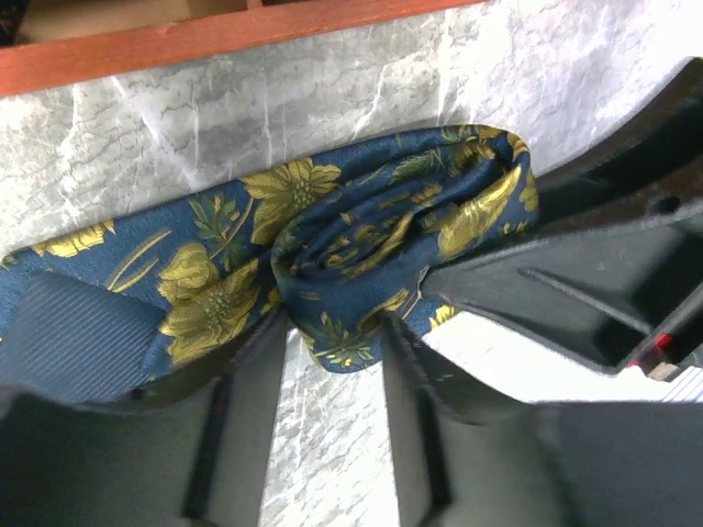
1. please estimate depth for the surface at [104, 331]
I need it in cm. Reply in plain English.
From where the picture was taken, the surface at [104, 331] is about 13.6 centimeters away.
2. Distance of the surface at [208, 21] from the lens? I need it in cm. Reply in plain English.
Judging by eye, the surface at [208, 21] is 12.2 centimeters from the camera.
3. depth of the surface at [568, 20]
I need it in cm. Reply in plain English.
The surface at [568, 20] sits 20.4 centimeters from the camera.
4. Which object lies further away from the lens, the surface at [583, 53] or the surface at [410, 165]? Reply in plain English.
When the surface at [583, 53] and the surface at [410, 165] are compared by camera distance, the farther is the surface at [583, 53].
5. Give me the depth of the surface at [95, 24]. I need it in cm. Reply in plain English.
Measured from the camera, the surface at [95, 24] is 10.9 centimeters away.
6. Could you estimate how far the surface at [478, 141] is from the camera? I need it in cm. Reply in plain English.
The depth of the surface at [478, 141] is 17.4 centimeters.
